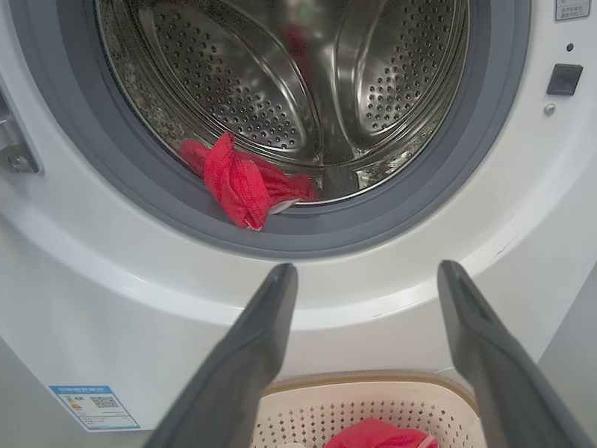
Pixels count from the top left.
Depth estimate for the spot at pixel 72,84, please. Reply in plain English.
The range from the camera to the spot at pixel 72,84 is 27.8 cm.
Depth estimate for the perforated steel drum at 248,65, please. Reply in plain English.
The range from the camera to the perforated steel drum at 248,65 is 62.1 cm.
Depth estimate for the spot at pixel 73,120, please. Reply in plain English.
The range from the camera to the spot at pixel 73,120 is 29.1 cm.
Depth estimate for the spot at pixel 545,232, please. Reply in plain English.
The range from the camera to the spot at pixel 545,232 is 30.1 cm.
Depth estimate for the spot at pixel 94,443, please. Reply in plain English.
The range from the camera to the spot at pixel 94,443 is 54.2 cm.
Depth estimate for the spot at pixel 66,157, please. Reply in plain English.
The range from the camera to the spot at pixel 66,157 is 31.1 cm.
